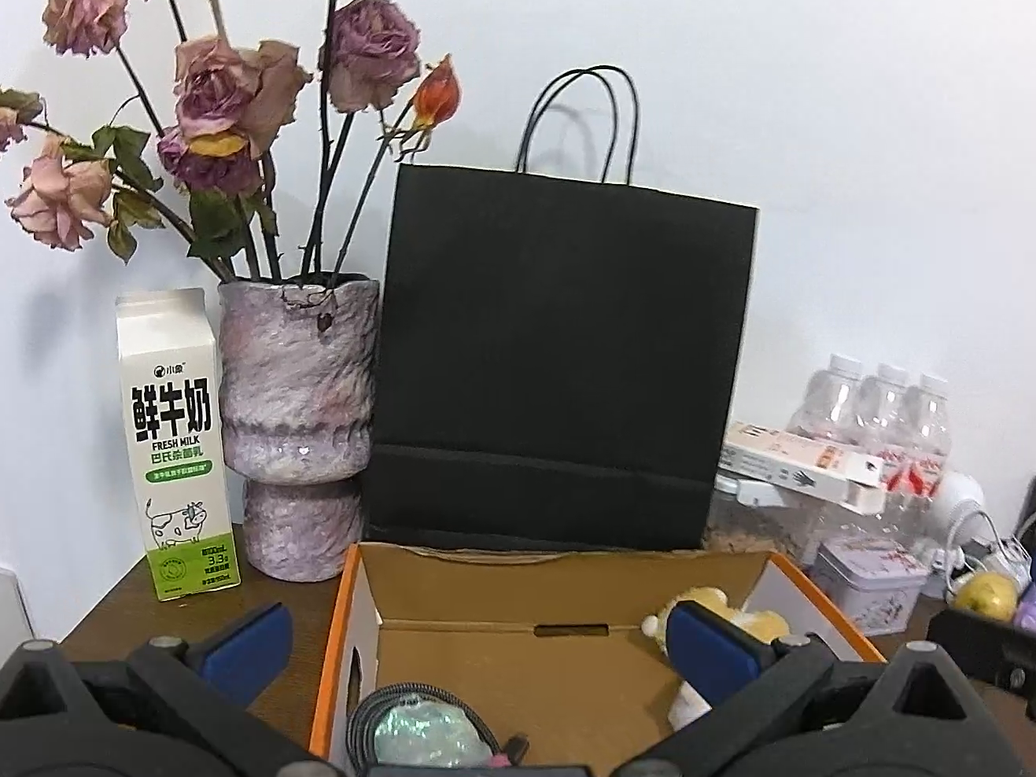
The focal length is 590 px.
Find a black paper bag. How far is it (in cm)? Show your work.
Location: (562, 355)
Opposite edges: (378, 349), (733, 387)
Size in the image = √((733 - 378)² + (387 - 349)²) = 357 px
True size ≈ 25.0 cm
Distance from the camera = focal length × true size / size in the image = 590 × 25.0 / 357 = 41.3 cm
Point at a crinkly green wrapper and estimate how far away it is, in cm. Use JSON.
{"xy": [429, 732], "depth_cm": 26.1}
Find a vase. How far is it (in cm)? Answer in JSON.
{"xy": [299, 410], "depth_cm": 39.7}
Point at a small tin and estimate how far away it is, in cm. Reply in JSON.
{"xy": [869, 579], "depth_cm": 40.8}
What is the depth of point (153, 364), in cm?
35.4
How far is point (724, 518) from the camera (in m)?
0.44
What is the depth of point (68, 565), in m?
0.62
